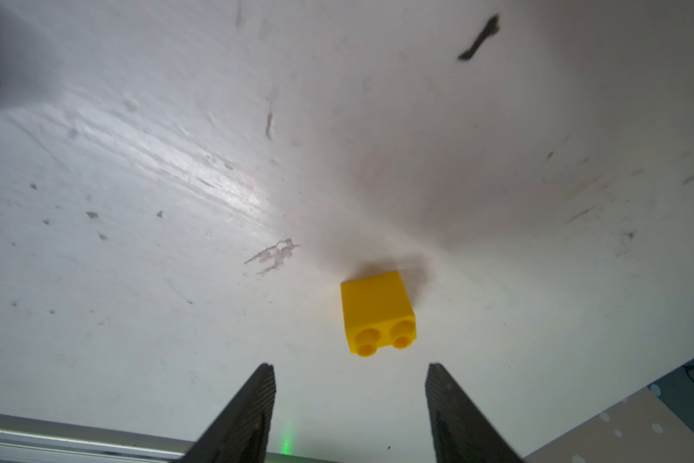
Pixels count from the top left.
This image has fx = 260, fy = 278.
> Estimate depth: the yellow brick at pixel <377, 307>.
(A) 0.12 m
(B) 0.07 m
A
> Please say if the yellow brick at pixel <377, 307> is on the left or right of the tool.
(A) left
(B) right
B
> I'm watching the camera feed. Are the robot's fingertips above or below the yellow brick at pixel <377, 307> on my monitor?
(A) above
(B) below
B
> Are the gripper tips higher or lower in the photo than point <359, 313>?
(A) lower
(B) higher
A
